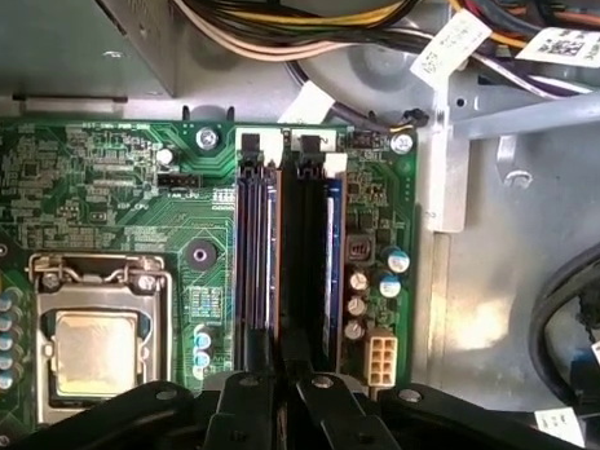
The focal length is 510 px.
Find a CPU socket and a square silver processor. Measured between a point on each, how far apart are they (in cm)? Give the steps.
CPU socket: pixel (104, 305), depth ≈ 18.9 cm
Square silver processor: pixel (96, 342), depth ≈ 19.0 cm
Gap in the image plane ≈ 1.4 cm
Depth gap = 19.0 − 18.9 = 0.1 cm
Total distance = √(gap in the image plane² + depth gap²) = √(1.4² + 0.1²) = 1.4 cm
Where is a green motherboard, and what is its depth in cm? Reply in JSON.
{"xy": [26, 268], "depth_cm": 19.1}
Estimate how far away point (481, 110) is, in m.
0.19
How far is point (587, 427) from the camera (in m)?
0.18
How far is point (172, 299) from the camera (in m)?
0.19
